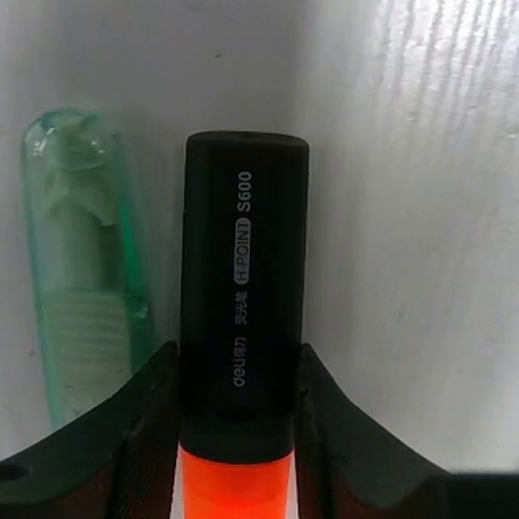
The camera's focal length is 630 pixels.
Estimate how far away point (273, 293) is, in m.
0.13
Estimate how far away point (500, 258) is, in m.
0.14
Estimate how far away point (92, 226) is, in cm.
12.8
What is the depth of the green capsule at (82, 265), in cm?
13.2
